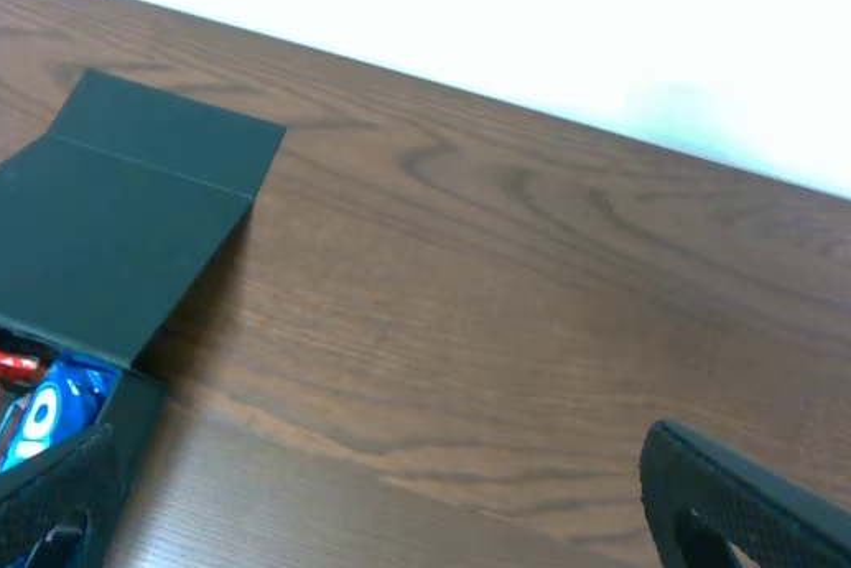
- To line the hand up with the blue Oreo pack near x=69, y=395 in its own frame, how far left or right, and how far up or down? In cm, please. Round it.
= 19 left, 13 down
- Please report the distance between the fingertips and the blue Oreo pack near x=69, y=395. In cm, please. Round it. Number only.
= 30
